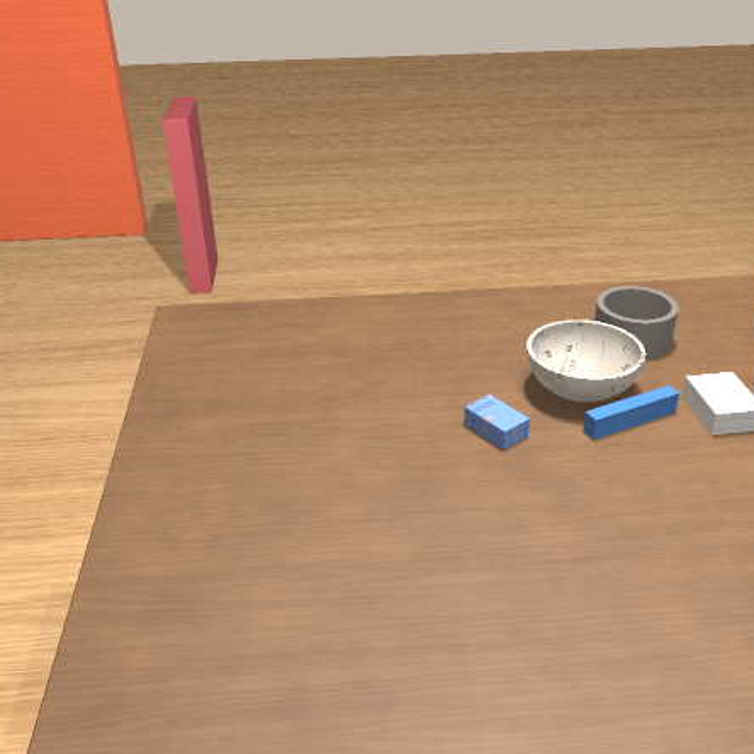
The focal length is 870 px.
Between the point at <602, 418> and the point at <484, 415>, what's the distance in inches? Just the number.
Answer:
4.5
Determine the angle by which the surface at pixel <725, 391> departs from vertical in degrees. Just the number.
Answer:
90
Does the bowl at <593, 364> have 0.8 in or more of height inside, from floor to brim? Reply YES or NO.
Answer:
YES
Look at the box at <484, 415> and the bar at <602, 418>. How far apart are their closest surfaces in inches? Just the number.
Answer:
2.2
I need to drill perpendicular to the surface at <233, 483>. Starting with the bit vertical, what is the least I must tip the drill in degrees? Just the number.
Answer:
0
